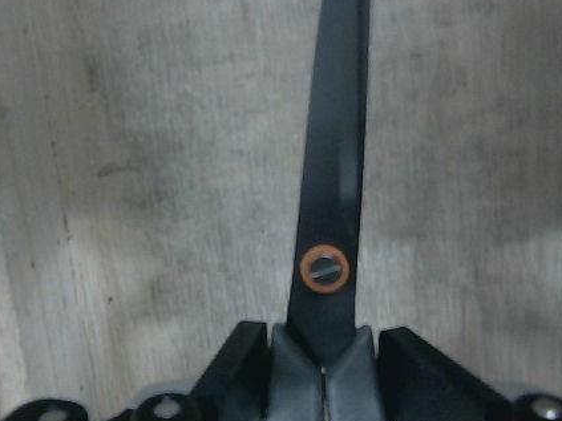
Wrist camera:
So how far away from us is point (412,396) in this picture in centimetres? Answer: 12.9
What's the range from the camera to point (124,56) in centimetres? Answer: 18.5
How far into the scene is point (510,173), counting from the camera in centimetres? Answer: 19.0
